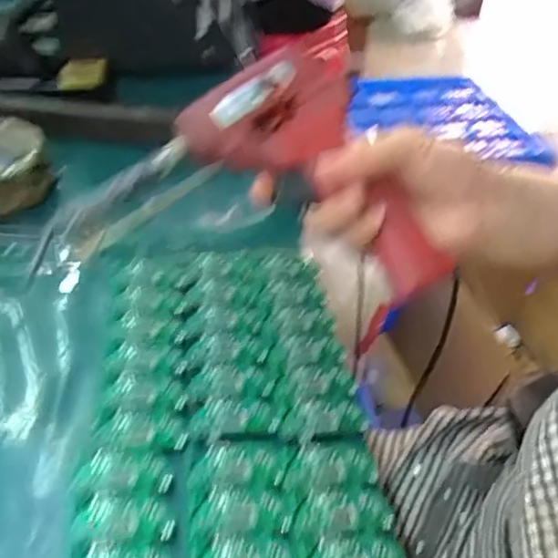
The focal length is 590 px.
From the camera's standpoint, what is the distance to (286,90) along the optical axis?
0.315 metres

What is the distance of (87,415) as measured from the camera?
12.54 inches

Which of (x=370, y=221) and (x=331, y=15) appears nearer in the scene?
(x=370, y=221)

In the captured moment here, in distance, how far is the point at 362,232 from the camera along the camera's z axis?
0.296m

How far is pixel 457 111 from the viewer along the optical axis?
1.374m

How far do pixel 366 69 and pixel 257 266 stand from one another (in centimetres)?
209.1

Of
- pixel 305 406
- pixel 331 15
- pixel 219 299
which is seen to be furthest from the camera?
pixel 331 15

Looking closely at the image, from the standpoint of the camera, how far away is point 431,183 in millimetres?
303

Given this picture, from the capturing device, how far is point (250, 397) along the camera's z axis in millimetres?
335

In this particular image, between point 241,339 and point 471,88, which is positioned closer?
point 241,339

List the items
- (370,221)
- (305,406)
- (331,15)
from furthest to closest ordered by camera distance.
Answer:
1. (331,15)
2. (305,406)
3. (370,221)

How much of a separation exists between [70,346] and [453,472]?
0.917 ft

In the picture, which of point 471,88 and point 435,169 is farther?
point 471,88

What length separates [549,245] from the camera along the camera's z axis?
34.4 centimetres

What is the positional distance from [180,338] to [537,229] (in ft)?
0.727

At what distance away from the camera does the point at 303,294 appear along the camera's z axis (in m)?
0.396

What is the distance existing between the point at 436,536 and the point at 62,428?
0.842ft

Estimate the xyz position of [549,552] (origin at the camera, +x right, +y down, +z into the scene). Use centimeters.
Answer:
(10.6, 10.7, 23.1)

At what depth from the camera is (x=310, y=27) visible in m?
1.555

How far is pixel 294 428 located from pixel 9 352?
0.583 ft

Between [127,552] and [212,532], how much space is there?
0.039 m

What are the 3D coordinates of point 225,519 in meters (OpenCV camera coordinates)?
(-0.026, 0.115, 0.281)

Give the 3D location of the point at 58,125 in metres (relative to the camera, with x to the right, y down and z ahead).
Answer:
(-0.193, -0.134, 0.513)
